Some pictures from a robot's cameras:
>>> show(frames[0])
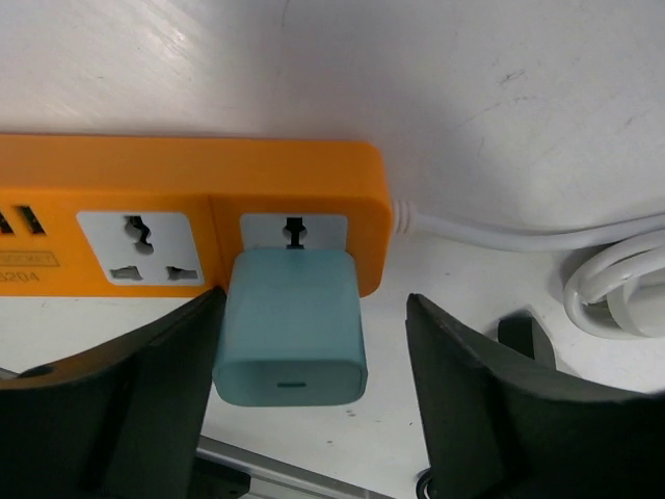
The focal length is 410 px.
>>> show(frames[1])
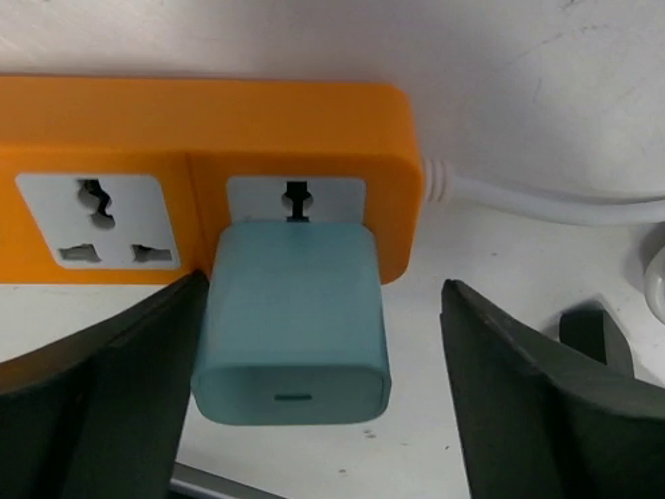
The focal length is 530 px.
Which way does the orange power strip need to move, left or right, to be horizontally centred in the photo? right
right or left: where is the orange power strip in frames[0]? left
